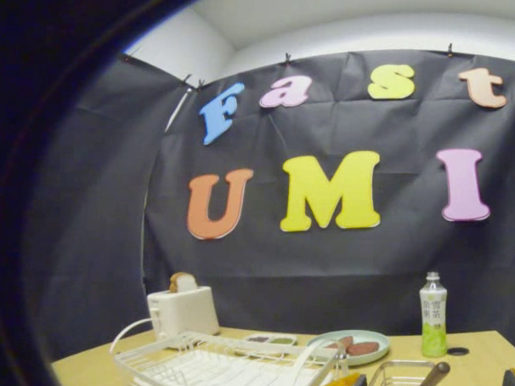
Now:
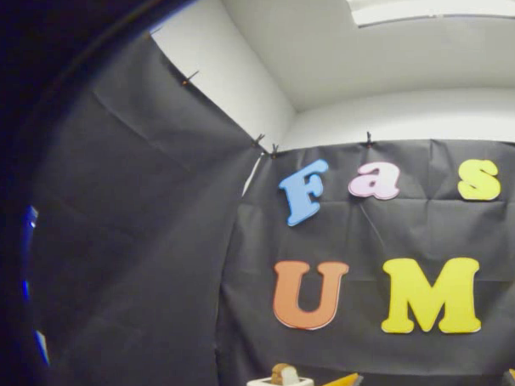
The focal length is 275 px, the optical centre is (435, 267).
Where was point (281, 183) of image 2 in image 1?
[201, 109]
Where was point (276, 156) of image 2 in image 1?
[201, 88]
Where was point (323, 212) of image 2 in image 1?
[235, 127]
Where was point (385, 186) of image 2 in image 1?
[294, 95]
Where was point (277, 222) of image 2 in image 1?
[195, 144]
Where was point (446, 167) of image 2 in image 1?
[359, 73]
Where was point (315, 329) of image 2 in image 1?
[222, 237]
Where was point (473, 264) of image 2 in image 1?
[374, 157]
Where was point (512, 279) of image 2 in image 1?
[416, 171]
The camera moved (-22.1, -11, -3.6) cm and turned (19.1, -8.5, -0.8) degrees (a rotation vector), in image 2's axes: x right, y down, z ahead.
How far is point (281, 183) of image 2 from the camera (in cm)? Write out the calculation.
Same point in image 1: (201, 109)
Lens distortion: too large to triangulate
Depth ≈ 112.0 cm
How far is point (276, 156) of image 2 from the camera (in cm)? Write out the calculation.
Same point in image 1: (201, 88)
Lens distortion: too large to triangulate
Depth ≈ 117.6 cm
